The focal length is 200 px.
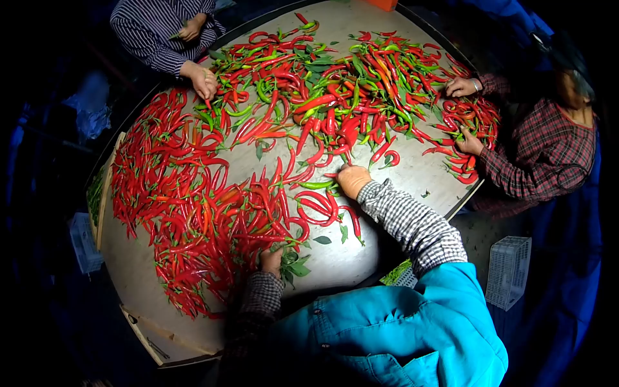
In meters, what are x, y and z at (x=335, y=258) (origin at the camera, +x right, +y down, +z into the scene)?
(0.072, 0.182, 0.562)

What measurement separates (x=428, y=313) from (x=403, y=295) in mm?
77

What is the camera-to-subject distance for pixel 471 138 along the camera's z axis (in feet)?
1.55

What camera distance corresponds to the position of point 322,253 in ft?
1.87

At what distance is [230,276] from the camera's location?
530mm

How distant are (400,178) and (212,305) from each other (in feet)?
2.49

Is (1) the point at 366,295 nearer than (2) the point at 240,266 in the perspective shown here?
Yes

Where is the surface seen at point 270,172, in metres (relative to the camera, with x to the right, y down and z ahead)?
(-0.129, -0.072, 0.612)

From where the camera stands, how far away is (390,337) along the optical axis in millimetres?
182

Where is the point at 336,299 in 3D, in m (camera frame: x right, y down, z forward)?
(0.043, 0.175, 0.302)

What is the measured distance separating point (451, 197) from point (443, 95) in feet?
1.31

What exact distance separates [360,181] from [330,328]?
0.33m

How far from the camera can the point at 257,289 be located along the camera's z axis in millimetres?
412

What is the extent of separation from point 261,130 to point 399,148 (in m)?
0.45

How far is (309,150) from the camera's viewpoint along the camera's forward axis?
1.977ft

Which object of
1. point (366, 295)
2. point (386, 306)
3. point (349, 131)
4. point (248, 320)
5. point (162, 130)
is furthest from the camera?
point (162, 130)

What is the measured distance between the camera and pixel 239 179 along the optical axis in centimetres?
60.5

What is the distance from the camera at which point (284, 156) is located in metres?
0.61

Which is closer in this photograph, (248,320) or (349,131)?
(248,320)

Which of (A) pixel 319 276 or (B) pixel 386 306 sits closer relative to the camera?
(B) pixel 386 306

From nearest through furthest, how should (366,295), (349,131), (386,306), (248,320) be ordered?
(386,306)
(366,295)
(248,320)
(349,131)

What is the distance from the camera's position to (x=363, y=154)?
587 mm

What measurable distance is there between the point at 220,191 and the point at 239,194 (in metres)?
0.08
